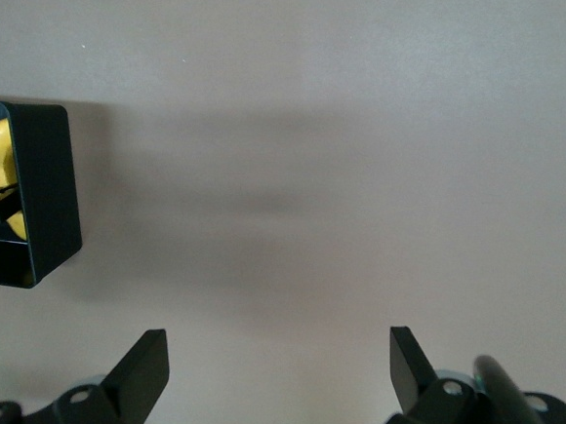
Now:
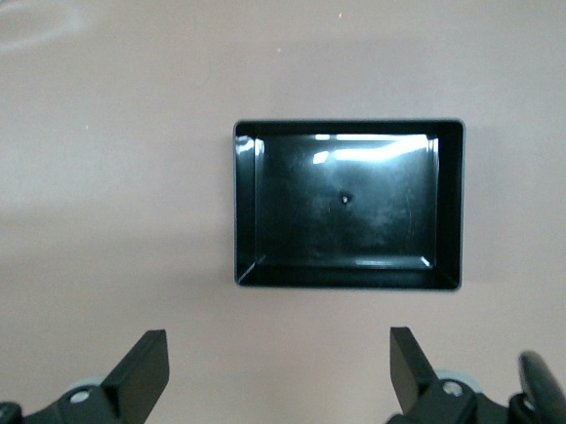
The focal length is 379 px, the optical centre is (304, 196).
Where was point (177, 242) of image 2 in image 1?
[200, 204]
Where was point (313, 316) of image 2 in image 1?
[359, 302]
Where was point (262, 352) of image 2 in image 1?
[296, 333]
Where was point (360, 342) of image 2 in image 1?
hidden
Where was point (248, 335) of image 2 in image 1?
[280, 315]
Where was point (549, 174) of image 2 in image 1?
out of view
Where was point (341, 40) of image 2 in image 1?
out of view
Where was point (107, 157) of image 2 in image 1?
[112, 91]
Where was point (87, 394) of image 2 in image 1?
on the gripper
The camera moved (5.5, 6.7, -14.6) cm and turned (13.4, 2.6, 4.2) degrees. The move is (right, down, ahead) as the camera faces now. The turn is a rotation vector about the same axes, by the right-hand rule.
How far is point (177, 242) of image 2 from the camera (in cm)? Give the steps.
Same point in image 1: (200, 204)
Lens distortion: small
Corrected for the turn = (200, 204) rotated by (-13.4, -2.6, -4.2) degrees = (181, 304)
Disparity in y = 304 − 242 = 62 px
Pixels from centre = 304 − 196 = 108 px
Depth = (focal length × move down − pixels from centre × move ahead) / disparity = (379 × 6.7 − 108 × (-14.6)) / 62 = (2539.3 − (-1576.8)) / 62 = 4116.1 / 62 = 66.4 cm
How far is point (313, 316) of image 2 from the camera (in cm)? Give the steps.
Same point in image 1: (359, 302)
Lens distortion: small
Corrected for the turn = (359, 302) rotated by (-13.4, -2.6, -4.2) degrees = (358, 401)
Disparity in y = 401 − 316 = 85 px
Pixels from centre = 401 − 196 = 205 px
Depth = (focal length × move down − pixels from centre × move ahead) / disparity = (379 × 6.7 − 205 × (-14.6)) / 85 = (2539.3 − (-2993)) / 85 = 5532.3 / 85 = 65.1 cm
